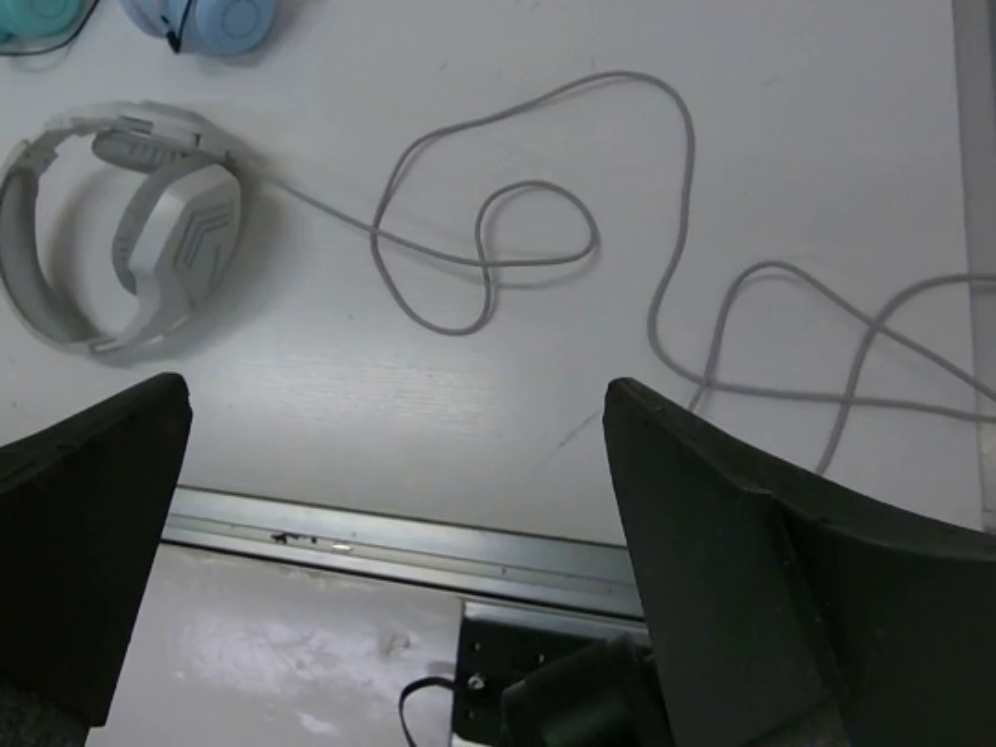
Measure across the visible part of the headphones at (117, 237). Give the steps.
Actual size ~ 18.4 cm
Endpoints: (104, 104), (128, 347)
Size in pixels = sqrt((128 - 104)**2 + (347 - 104)**2) = 244 px
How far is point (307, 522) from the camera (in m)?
0.514
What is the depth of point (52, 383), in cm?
60.1
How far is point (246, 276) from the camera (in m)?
0.575
